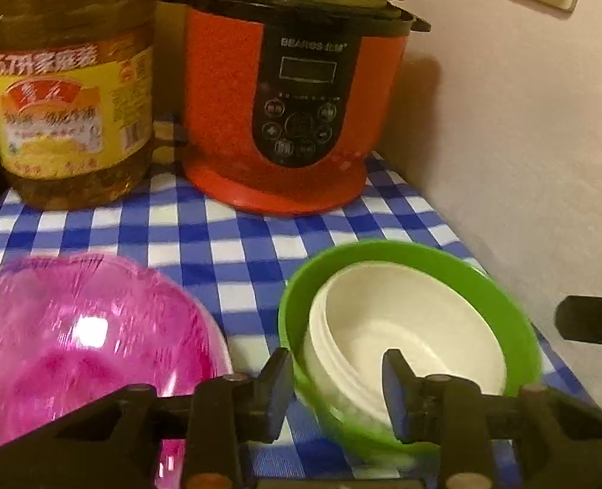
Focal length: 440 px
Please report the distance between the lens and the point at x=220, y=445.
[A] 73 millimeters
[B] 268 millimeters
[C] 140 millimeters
[A]
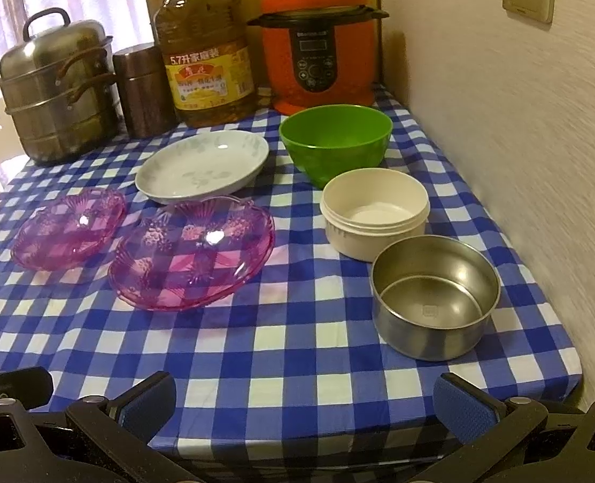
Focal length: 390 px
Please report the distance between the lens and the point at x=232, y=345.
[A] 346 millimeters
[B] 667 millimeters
[A]
